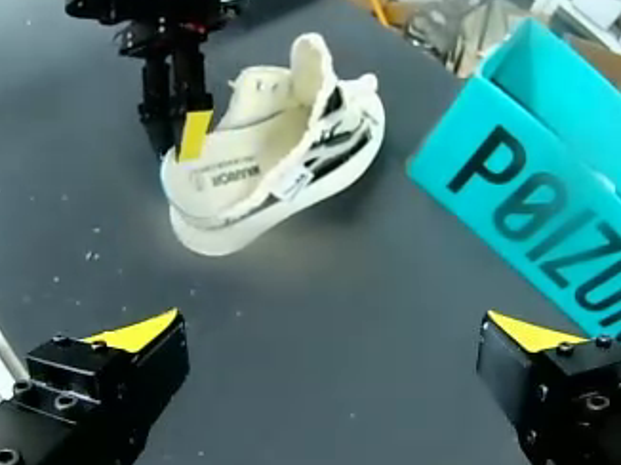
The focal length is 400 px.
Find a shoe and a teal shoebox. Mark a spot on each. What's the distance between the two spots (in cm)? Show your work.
Shoe: at (252, 193), depth ~ 32.7 cm
Teal shoebox: at (540, 157), depth ~ 34.2 cm
Offset across the image ~ 26.1 cm
Depth offset = 34.2 - 32.7 = 1.5 cm
Total distance = sqrt(offset across the image**2 + depth offset**2) = sqrt(26.1**2 + 1.5**2) = 26.1 cm
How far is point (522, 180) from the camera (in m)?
0.365
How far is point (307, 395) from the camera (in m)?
0.283
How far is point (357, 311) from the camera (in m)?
0.340
